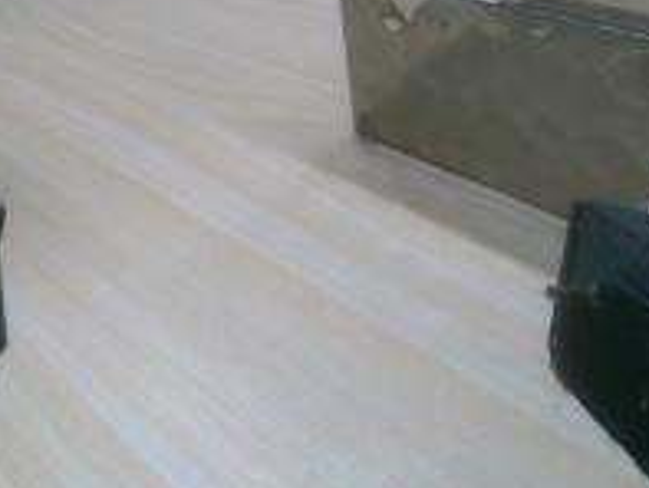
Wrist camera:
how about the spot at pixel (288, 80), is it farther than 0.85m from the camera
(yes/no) no
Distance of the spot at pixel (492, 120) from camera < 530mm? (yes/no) yes
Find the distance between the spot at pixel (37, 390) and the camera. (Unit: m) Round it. Roughly 0.23m.
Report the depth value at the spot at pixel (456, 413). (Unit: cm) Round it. Somewhere near 21cm.
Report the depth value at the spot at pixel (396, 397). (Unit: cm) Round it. Depth: 22cm.
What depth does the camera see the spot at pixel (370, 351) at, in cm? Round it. 23cm, roughly.
